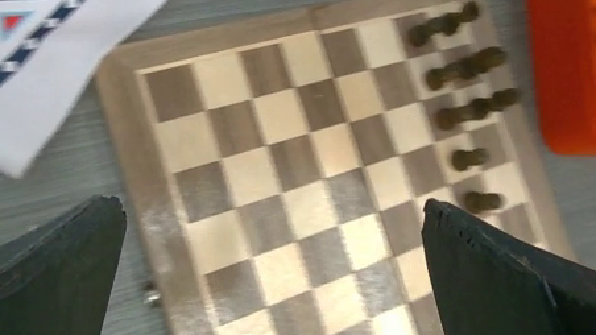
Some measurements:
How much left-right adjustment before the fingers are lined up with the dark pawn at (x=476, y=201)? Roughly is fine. 136 mm right
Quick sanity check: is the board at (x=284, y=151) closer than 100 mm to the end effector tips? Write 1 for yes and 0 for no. 0
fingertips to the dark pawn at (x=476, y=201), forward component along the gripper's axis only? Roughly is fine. 113 mm
